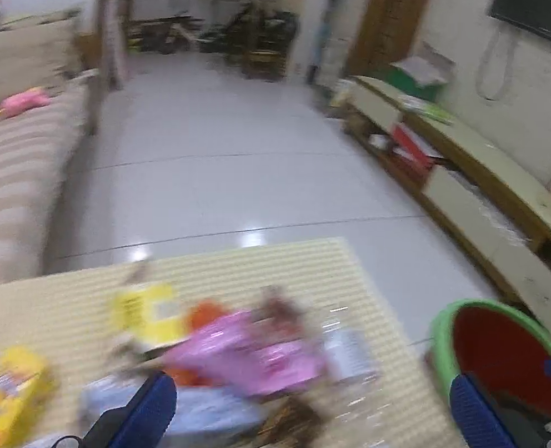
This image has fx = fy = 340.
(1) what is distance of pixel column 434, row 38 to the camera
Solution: 5.9 ft.
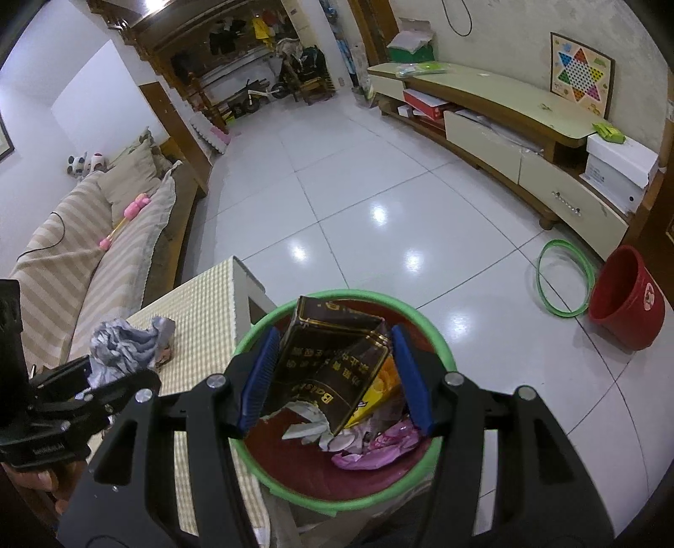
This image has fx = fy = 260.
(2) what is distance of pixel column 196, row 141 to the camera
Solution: 7.1 ft.
